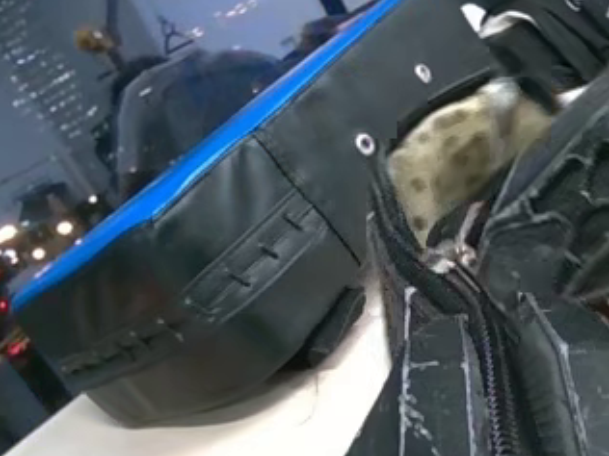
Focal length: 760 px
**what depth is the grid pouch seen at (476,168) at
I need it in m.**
~0.158 metres

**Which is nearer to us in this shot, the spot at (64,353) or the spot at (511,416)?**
the spot at (511,416)

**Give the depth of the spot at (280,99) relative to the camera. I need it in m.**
~0.431 metres

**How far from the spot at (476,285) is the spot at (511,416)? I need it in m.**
~0.032 metres

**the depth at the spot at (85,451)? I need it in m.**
~0.474 metres

